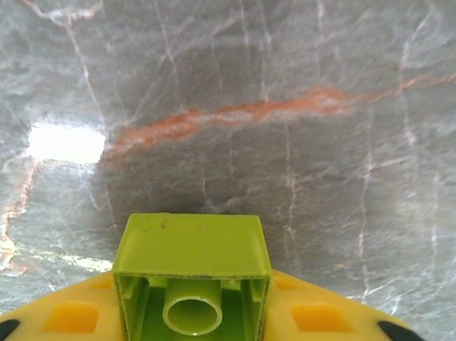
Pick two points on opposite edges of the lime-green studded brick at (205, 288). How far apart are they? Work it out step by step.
Real span ≈ 3.2 cm
Edges: (117, 288), (267, 288)
Apparent span = 267 − 117 = 150 px
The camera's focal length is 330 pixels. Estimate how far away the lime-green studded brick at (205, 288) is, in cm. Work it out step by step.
Depth = focal length × real span / apparent span = 330 × 3.2 / 150 = 7.0 cm
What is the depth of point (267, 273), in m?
0.067
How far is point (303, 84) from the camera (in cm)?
7.0
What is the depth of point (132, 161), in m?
0.080
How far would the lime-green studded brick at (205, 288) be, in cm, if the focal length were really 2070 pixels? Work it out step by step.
Depth = focal length × real span / apparent span = 2070 × 3.2 / 150 = 44.2 cm
